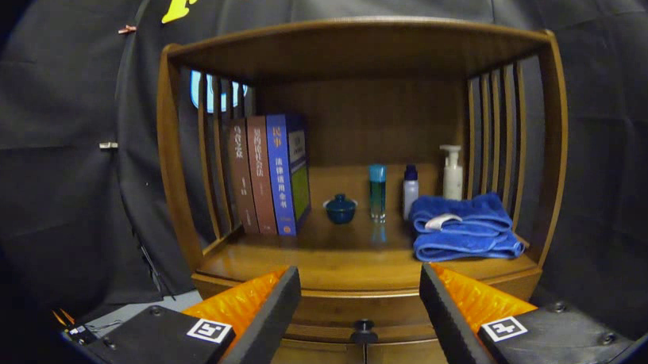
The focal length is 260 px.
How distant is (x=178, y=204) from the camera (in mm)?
409

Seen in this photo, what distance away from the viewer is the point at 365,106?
0.700 meters

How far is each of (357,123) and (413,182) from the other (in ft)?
0.830

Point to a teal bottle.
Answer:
(377, 190)

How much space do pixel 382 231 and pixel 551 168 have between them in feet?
1.279

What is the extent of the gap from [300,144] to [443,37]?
46.7 cm

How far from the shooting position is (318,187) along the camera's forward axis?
0.771 metres

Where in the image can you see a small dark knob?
(365, 327)

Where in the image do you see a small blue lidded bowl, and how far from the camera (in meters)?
[339, 208], 0.627 meters

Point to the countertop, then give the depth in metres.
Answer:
[339,258], 0.471 metres

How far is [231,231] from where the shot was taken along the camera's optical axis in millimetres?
572

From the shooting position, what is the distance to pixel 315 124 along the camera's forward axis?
735 millimetres

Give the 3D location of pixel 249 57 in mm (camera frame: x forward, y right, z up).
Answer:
(423, -149, 261)

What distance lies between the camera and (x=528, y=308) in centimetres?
6.6

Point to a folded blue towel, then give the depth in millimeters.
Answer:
(461, 227), 401 millimeters

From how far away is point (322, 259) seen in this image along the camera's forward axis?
0.472 metres

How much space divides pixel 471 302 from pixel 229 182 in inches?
23.67

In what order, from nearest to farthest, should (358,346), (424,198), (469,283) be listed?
(469,283), (358,346), (424,198)

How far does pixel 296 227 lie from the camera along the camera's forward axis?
59.5cm

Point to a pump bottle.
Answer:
[452, 174]

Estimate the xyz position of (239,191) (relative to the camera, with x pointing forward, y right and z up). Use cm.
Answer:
(59.5, -20.1, -2.8)

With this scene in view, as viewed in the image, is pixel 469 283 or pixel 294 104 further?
pixel 294 104

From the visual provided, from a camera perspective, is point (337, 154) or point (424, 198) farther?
point (337, 154)
